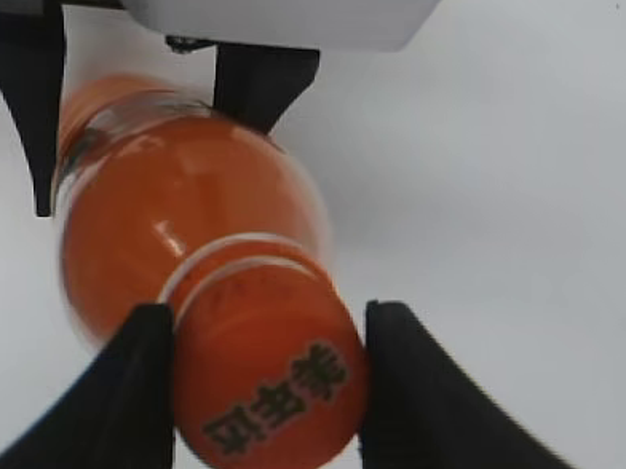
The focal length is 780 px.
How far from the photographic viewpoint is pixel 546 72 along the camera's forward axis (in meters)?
0.388

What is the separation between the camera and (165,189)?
149mm

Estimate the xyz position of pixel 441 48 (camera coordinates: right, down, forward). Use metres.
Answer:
(0.060, -0.088, 0.369)

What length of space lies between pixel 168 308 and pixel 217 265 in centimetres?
1.0

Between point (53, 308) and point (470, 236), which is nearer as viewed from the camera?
point (53, 308)

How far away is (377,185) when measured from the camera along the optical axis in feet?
1.222

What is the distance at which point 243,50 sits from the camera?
253mm

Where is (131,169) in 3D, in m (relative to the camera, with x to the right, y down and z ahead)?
(-0.036, -0.013, 0.155)

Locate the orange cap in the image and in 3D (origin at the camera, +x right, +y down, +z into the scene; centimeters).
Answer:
(269,385), at (-0.6, 2.0, 10.7)

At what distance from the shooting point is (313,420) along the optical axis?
0.358ft

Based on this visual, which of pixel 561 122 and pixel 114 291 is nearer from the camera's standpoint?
pixel 114 291

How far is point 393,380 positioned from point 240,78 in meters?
0.176

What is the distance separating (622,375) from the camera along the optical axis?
0.436 meters

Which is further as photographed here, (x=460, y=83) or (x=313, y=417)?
(x=460, y=83)

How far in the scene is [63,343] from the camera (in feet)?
1.120

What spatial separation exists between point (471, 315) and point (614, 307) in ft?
0.272

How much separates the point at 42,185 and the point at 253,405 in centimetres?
16.2

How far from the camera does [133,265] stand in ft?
0.471
